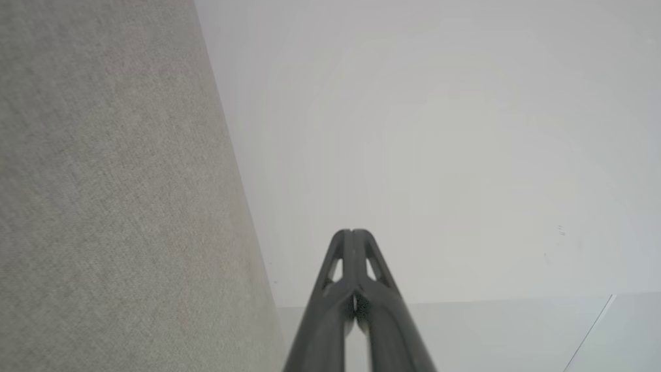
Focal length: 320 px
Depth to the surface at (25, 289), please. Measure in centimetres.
13.9 cm
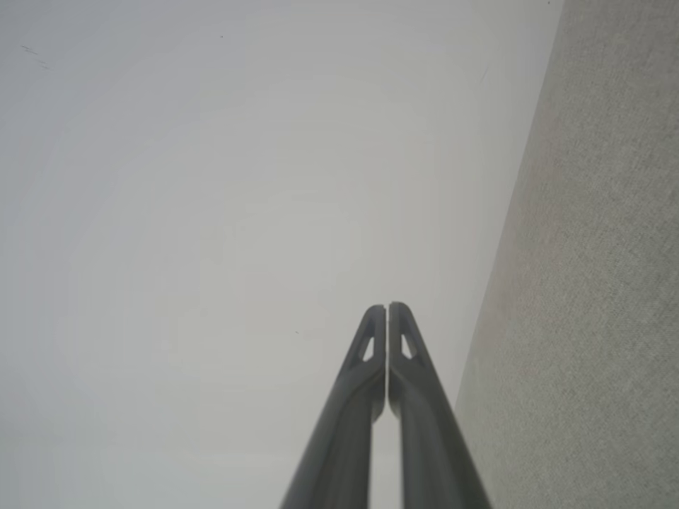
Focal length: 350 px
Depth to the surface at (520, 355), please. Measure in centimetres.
30.1 cm
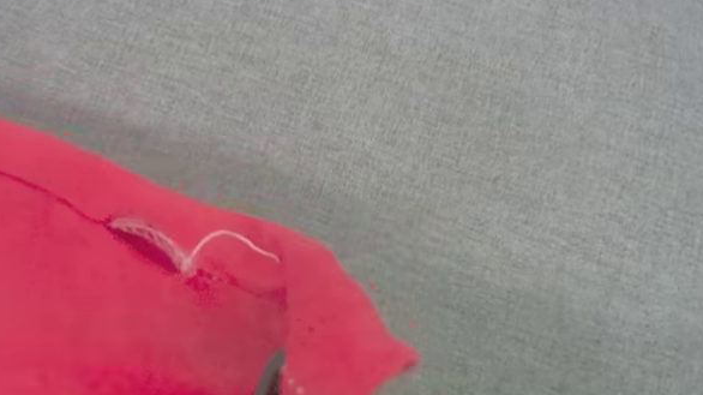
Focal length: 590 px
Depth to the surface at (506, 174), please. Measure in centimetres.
22.8 cm
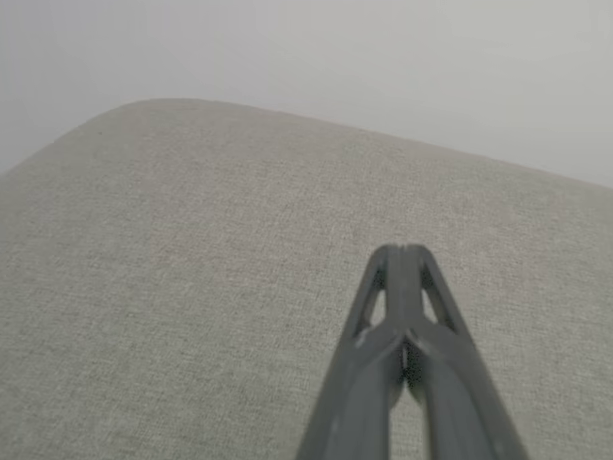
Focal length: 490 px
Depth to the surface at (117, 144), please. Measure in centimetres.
39.1 cm
